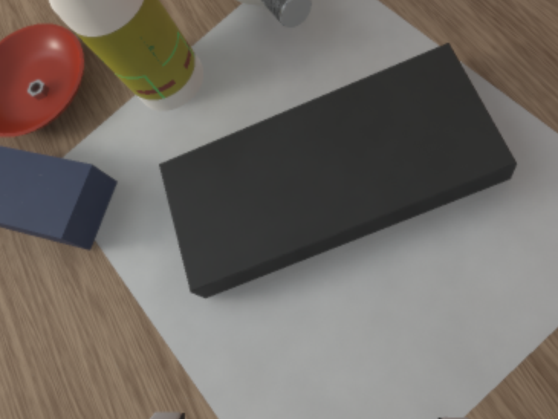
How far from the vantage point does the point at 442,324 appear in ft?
0.896

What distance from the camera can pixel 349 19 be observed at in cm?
35.7

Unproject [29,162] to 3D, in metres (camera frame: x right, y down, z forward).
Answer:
(-0.168, -0.031, 0.350)

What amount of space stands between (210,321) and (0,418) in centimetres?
14.9

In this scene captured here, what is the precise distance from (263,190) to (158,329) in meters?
0.110

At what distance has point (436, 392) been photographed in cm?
26.3

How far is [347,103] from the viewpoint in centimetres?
30.8

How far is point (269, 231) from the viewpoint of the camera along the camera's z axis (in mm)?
294

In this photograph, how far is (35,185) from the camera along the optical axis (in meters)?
0.342

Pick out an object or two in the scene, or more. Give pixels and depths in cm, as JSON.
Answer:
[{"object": "bowl", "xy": [14, 75], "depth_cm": 41.9}, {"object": "block", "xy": [42, 196], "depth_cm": 33.8}, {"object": "bottle", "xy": [107, 3], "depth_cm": 28.0}, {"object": "box", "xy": [332, 172], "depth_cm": 29.5}]

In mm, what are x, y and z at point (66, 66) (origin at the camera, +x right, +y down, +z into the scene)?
(-167, -113, 408)

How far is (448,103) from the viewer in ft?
0.952

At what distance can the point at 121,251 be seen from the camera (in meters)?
0.343
